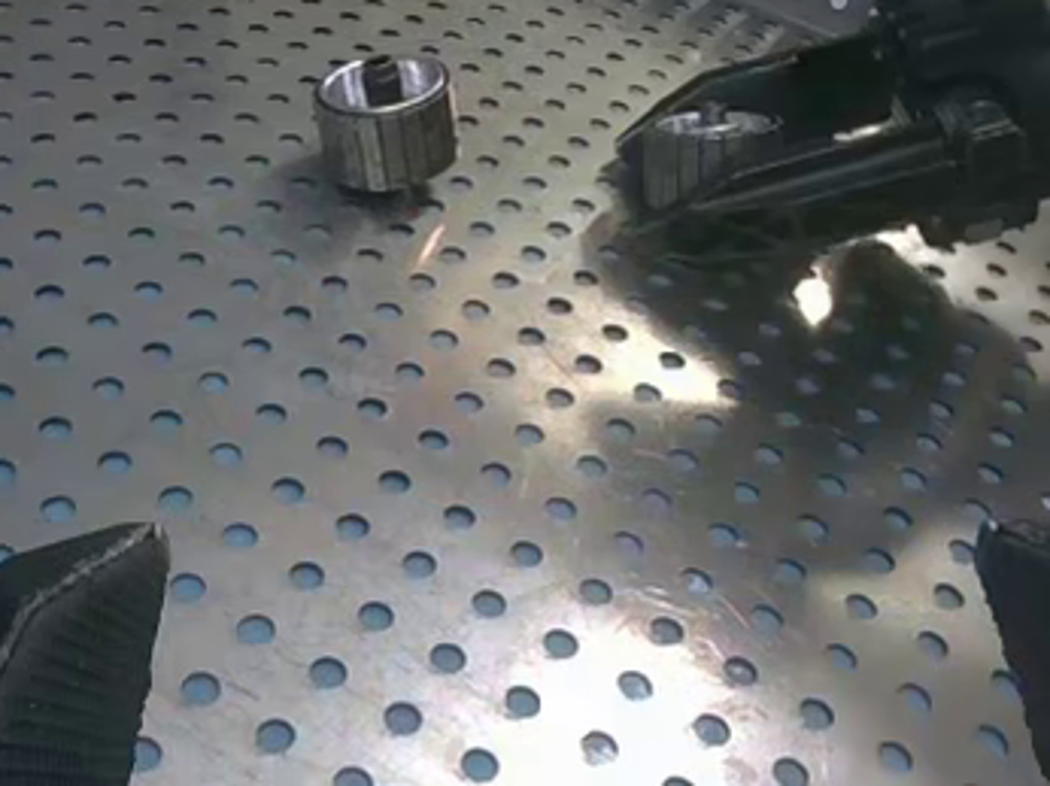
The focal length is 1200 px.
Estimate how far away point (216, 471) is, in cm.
23.6
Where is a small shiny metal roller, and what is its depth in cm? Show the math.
Pixel: (386, 113)
Edge pixels: (319, 133), (454, 114)
Apparent size = √((454 - 319)² + (133 - 114)²) = 136 px
Real size ≈ 3.6 cm
Depth = focal length · real size / apparent size = 1200 · 3.6 / 136 = 31.8 cm
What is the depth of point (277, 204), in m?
0.308
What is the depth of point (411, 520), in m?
0.235
